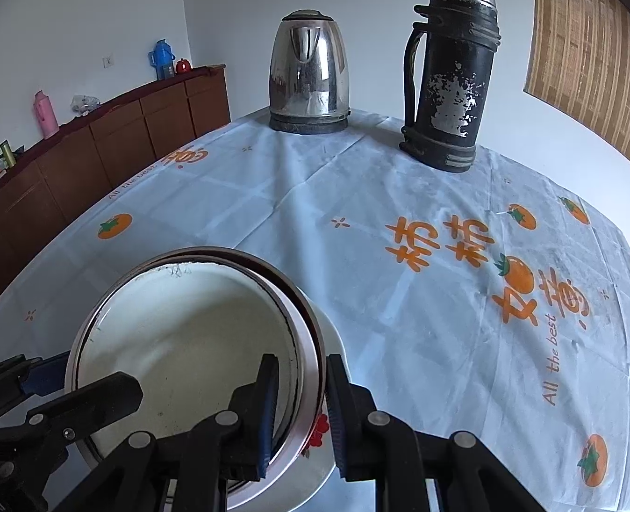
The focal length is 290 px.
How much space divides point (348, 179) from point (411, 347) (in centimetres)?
24.4

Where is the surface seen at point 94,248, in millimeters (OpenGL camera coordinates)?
(-274, 18, -282)

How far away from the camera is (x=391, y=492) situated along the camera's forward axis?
0.151ft

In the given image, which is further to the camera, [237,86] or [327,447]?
[237,86]

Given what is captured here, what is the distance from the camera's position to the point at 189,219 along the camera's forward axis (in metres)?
0.31

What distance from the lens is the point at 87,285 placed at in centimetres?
24.0

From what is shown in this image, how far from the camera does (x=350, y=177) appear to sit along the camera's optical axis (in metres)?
0.38

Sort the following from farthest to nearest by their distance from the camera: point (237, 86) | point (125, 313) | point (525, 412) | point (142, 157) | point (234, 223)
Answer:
point (237, 86) → point (142, 157) → point (234, 223) → point (525, 412) → point (125, 313)

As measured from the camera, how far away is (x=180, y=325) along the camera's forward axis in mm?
134

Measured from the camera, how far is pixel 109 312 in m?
0.12

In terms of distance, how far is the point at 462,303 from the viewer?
235mm

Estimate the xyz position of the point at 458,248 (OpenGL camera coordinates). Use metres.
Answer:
(0.157, 0.012, -0.288)

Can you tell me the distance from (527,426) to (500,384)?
0.150 ft

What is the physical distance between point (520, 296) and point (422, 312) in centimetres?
12.4

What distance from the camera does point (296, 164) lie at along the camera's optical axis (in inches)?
15.95

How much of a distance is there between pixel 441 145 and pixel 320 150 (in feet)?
0.64

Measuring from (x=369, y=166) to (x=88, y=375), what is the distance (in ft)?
1.35

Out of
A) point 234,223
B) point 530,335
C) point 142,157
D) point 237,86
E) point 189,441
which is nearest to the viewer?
point 189,441

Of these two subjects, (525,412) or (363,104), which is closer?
(525,412)

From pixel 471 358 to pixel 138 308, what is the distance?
23.6 centimetres

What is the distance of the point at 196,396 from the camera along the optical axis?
0.422 feet

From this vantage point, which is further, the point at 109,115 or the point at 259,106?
the point at 259,106

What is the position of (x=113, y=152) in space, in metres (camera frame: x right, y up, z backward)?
(-1.300, 0.732, -1.461)
